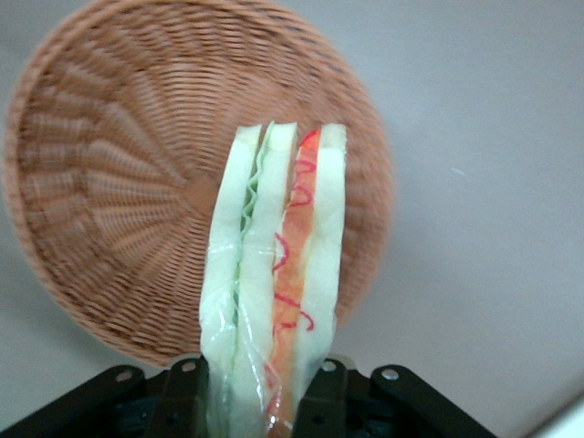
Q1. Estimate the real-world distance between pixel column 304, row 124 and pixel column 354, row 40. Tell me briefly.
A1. Looks like 75mm.

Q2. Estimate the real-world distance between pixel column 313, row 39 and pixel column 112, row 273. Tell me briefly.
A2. Looks like 257mm.

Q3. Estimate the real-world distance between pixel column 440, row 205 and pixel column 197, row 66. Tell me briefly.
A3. Looks like 229mm.

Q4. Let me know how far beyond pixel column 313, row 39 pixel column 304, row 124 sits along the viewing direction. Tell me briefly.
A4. My estimate is 54mm.

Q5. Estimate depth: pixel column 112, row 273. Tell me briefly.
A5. It's 318mm away.

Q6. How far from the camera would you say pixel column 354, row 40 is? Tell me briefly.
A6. Around 274mm.

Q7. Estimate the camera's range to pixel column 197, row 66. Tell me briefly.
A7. I'd estimate 276mm.

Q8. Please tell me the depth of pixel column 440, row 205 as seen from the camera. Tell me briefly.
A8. 301mm from the camera.

